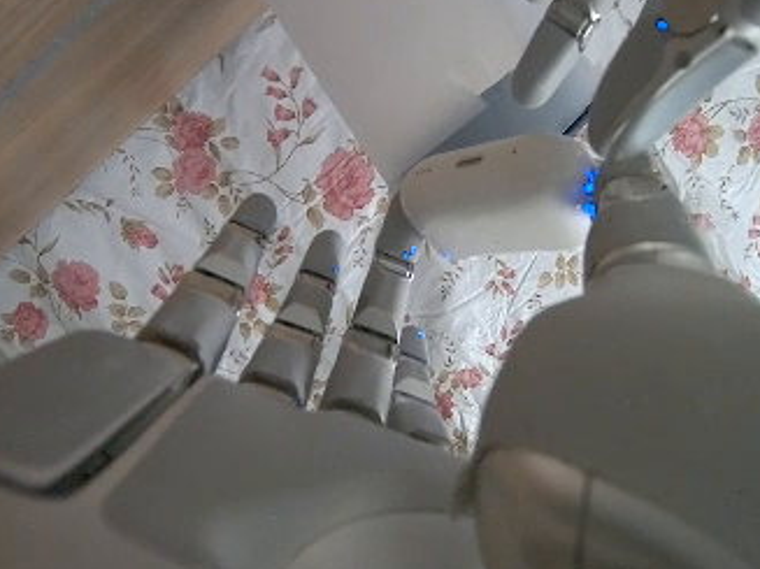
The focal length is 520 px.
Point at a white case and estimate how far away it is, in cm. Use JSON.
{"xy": [503, 205], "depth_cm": 13.6}
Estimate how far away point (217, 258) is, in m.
0.138
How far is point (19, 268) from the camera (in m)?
0.672
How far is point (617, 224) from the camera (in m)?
0.098
